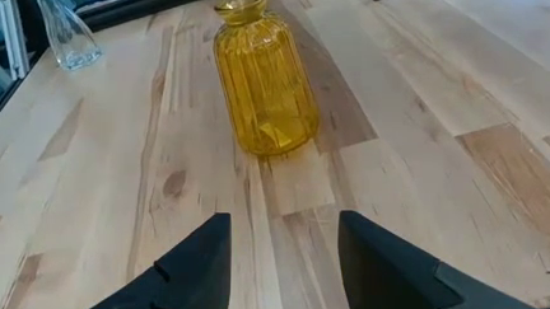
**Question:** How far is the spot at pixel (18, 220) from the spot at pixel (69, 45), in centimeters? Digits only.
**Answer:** 32.2

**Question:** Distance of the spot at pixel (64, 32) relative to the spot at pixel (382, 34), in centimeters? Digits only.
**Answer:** 42.1

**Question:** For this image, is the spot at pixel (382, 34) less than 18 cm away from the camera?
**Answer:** no

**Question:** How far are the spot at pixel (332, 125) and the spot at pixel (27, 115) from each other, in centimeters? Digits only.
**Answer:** 37.7

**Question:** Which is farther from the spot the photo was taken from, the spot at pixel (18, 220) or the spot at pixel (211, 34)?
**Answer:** spot at pixel (211, 34)

